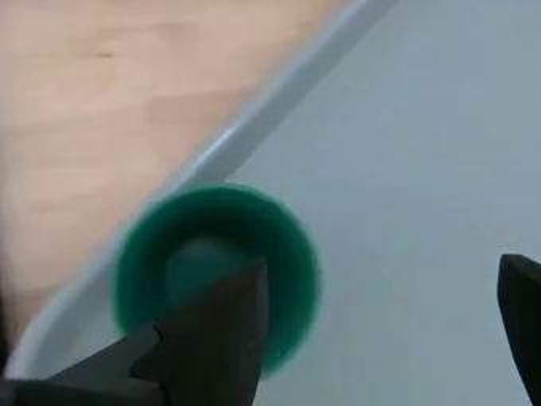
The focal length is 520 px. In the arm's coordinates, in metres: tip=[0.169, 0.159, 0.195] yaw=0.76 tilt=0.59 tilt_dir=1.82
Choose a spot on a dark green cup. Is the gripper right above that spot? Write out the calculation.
Dark green cup: at (194, 249)
Spot straight below the gripper: (244, 277)
Error right in the image: about -0.029 m
Error up in the image: about 0.016 m
Image right, in the arm's axes = (cos(yaw), sin(yaw)) = (cos(0.76), sin(0.76)) = (0.725, 0.689)
Image up, in the arm's axes = (-sin(yaw), cos(yaw)) = (-0.689, 0.725)
Move = error right * image right + error up * image up = -0.029 * (0.725, 0.689) + 0.016 * (-0.689, 0.725) = (-0.032, -0.008) m
New position = tip + move = (0.169, 0.159) + (-0.032, -0.008) = (0.137, 0.151) m
Length of the move = sqrt((-0.032)^2 + (-0.008)^2) = 0.033 m
Lined up (within 0.02 m)? 0.033 >= 0.02, so no
